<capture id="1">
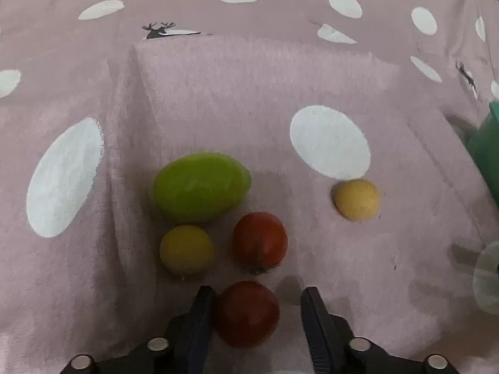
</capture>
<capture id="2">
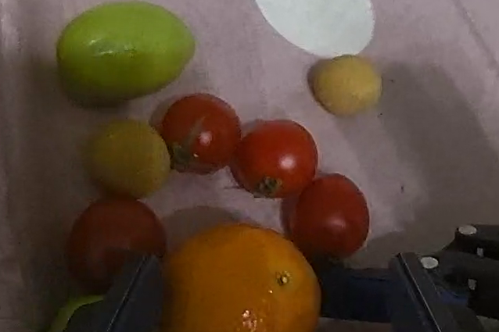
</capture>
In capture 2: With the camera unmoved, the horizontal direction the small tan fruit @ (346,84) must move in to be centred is left.
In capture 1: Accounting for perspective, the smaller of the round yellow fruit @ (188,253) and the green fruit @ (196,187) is the round yellow fruit.
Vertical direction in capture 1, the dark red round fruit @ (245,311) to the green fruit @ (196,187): up.
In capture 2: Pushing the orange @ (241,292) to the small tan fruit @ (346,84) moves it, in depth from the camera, farther
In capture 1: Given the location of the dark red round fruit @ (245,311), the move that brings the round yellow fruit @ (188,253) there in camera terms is 25 millimetres to the right, 23 millimetres down and 7 millimetres back.
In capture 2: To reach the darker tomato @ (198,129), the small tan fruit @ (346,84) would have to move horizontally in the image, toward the left.
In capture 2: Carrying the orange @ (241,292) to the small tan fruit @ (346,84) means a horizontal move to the right in the frame.
